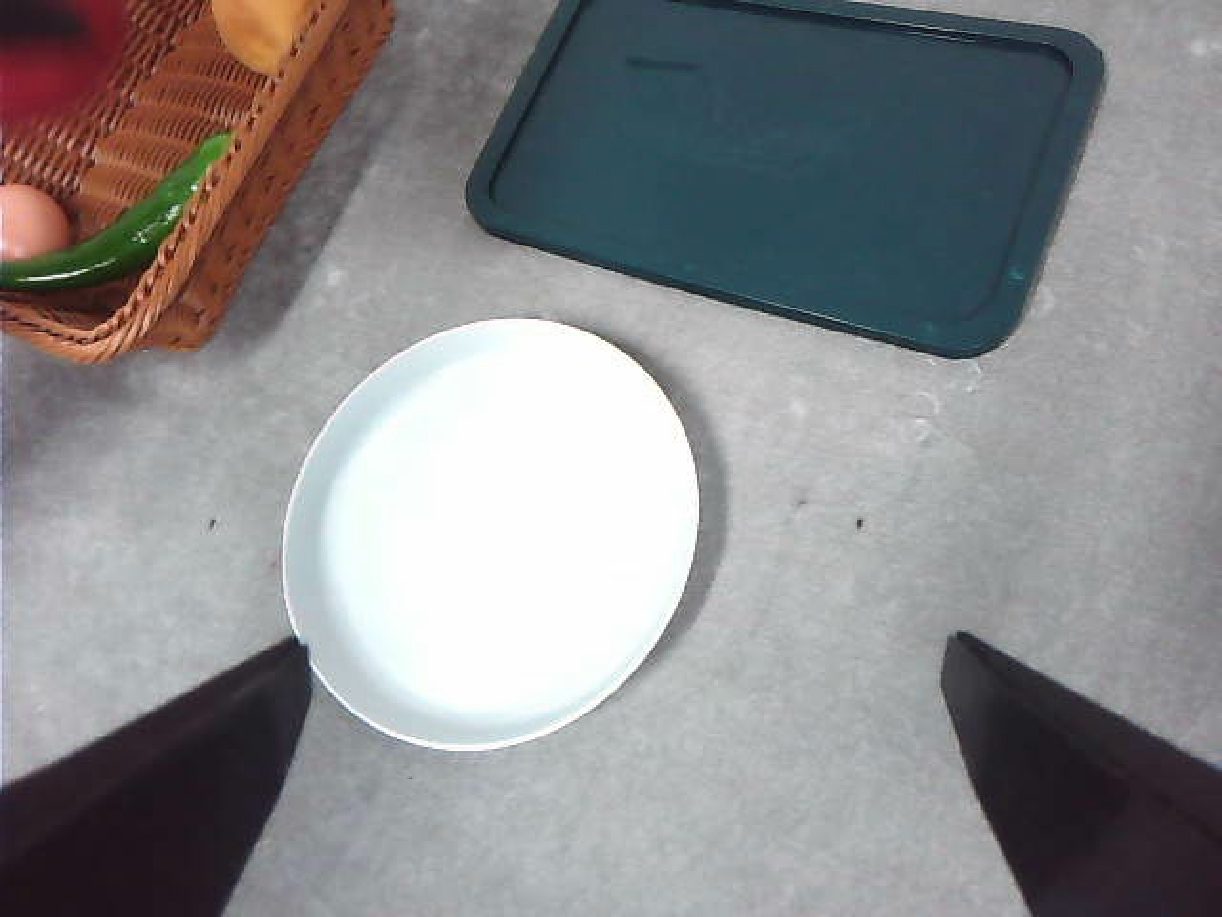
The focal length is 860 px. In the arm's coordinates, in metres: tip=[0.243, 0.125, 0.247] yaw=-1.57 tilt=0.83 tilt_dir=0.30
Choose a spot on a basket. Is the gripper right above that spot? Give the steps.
Basket: at (182, 172)
Going straight down, the gripper lands at: (803, 769)
Error right in the image ≈ -0.270 m
Error up in the image ≈ 0.269 m
Image right, in the arm's axes = (cos(yaw), sin(yaw)) = (cos(-1.57), sin(-1.57)) = (0.001, -1.000)
Image up, in the arm's axes = (-sin(yaw), cos(yaw)) = (1.000, 0.001)
Move = error right * image right + error up * image up = -0.270 * (0.001, -1.000) + 0.269 * (1.000, 0.001) = (0.269, 0.270) m
New position = tip + move = (0.243, 0.125) + (0.269, 0.270) = (0.512, 0.395) m
Distance to move = sqrt(0.269^2 + 0.270^2) = 0.381 m
Lined up (within 0.02 m)? 0.381 >= 0.02, so no
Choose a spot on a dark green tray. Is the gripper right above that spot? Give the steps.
Dark green tray: at (791, 163)
Going straight down, the gripper lands at: (803, 769)
Error right in the image ≈ 0.015 m
Error up in the image ≈ 0.266 m
Image right, in the arm's axes = (cos(yaw), sin(yaw)) = (cos(-1.57), sin(-1.57)) = (0.001, -1.000)
Image up, in the arm's axes = (-sin(yaw), cos(yaw)) = (1.000, 0.001)
Move = error right * image right + error up * image up = 0.015 * (0.001, -1.000) + 0.266 * (1.000, 0.001) = (0.266, -0.015) m
New position = tip + move = (0.243, 0.125) + (0.266, -0.015) = (0.509, 0.110) m
Distance to move = sqrt(0.266^2 + (-0.015)^2) = 0.266 m
Lined up (within 0.02 m)? 0.266 >= 0.02, so no
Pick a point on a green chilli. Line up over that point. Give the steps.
Green chilli: at (119, 234)
Going straight down, the gripper lands at: (803, 769)
Error right in the image ≈ -0.298 m
Error up in the image ≈ 0.238 m
Image right, in the arm's axes = (cos(yaw), sin(yaw)) = (cos(-1.57), sin(-1.57)) = (0.001, -1.000)
Image up, in the arm's axes = (-sin(yaw), cos(yaw)) = (1.000, 0.001)
Move = error right * image right + error up * image up = -0.298 * (0.001, -1.000) + 0.238 * (1.000, 0.001) = (0.238, 0.298) m
New position = tip + move = (0.243, 0.125) + (0.238, 0.298) = (0.481, 0.423) m
Distance to move = sqrt(0.238^2 + 0.298^2) = 0.381 m
Already lined up (within 0.02 m)? 0.381 >= 0.02, so no
